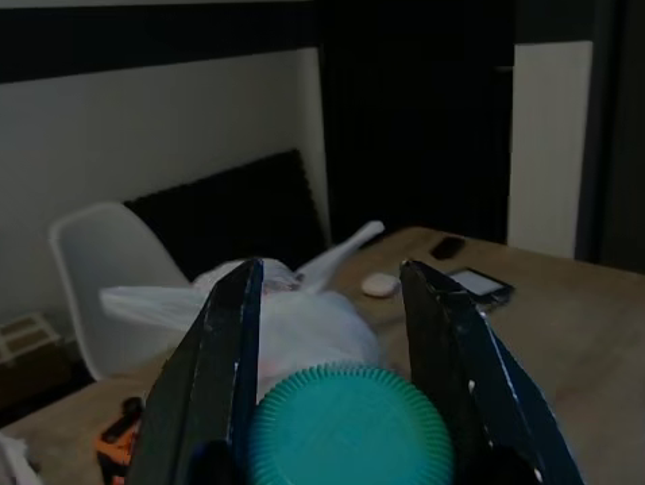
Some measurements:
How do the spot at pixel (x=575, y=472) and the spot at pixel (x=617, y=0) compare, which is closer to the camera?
the spot at pixel (x=575, y=472)
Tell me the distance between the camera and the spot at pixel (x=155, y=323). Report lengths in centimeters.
53.5 cm
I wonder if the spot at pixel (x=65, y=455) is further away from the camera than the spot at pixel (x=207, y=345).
yes
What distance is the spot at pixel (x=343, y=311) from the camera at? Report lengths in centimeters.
58.9 cm
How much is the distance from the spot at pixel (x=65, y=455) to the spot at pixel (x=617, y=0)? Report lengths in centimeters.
116.9 cm
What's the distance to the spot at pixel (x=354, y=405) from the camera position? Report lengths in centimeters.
7.9 cm
